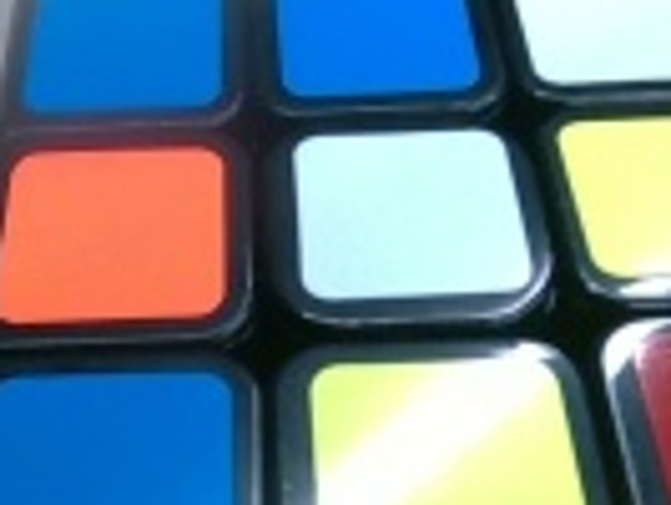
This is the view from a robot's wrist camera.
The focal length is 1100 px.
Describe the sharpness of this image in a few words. Soft and slightly blurry
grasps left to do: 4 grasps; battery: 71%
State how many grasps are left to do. 4 grasps
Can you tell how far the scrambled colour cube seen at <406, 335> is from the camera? I'd say 3.0 inches.
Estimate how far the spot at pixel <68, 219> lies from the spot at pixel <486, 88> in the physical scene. About 1.4 inches.
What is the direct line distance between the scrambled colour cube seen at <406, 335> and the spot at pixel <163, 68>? Looks like 1.2 inches.
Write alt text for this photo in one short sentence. A close-up of a scrambled puzzle cube with black edges and colourful squares.
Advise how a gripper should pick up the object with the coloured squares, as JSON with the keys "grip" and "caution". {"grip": "hold firmly but gently on two opposite sides", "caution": "avoid twisting its layers"}
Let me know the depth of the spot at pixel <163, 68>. Roughly 3.6 inches from the viewpoint.
